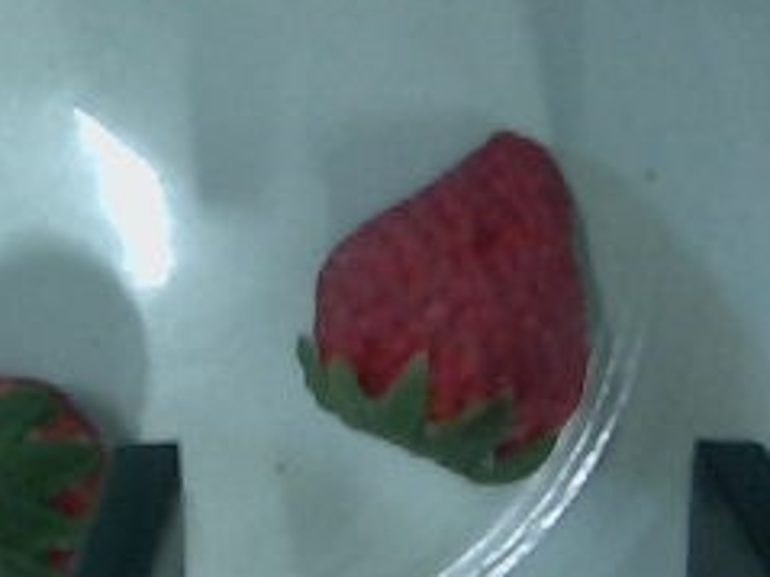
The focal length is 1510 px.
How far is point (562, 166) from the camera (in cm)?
16.3
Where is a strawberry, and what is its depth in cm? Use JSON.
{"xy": [446, 346], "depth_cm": 14.8}
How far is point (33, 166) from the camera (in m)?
0.166
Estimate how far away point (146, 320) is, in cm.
17.6
